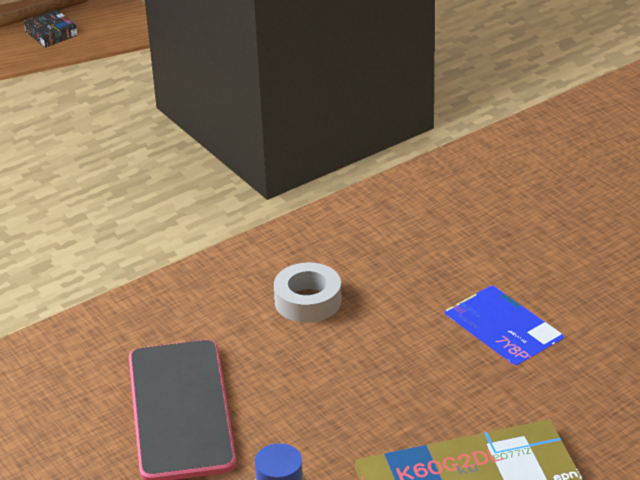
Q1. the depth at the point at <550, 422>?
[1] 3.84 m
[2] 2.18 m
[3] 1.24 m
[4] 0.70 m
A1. [3]

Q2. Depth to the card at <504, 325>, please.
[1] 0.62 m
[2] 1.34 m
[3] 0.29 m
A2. [2]

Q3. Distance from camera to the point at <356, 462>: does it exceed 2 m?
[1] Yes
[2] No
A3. [2]

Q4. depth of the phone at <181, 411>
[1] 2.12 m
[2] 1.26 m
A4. [2]

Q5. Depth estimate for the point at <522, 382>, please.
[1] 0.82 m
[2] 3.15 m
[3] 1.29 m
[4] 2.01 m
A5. [3]

